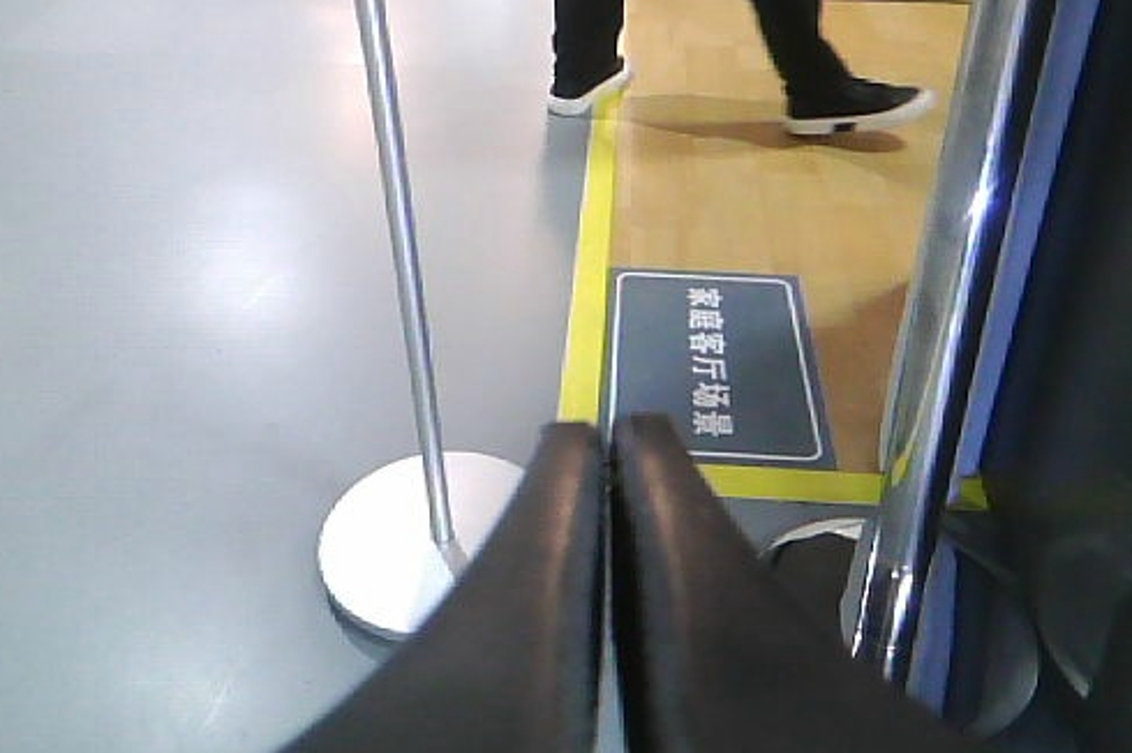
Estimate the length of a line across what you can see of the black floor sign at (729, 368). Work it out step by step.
Real span ≈ 28.9 cm
Endpoints: (608, 363), (813, 372)
Span in the image = √((813 − 608)² + (372 − 363)²) = 205 px
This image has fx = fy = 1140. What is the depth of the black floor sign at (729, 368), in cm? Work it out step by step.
Distance = focal length × real span ÷ span in the image = 1140 × 28.9 ÷ 205 = 160.7 cm
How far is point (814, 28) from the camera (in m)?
2.10
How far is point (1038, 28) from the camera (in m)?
0.84
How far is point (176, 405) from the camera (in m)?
1.53
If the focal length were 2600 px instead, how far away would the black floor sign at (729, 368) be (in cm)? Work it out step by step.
Distance = focal length × real span ÷ span in the image = 2600 × 28.9 ÷ 205 = 366.5 cm
